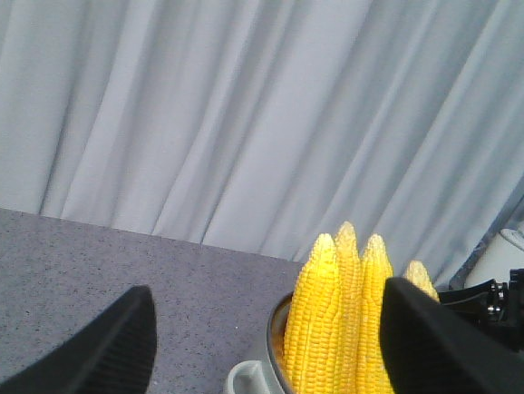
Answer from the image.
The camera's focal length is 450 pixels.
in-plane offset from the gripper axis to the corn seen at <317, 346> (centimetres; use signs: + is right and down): +4, +16
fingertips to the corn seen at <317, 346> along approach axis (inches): 7
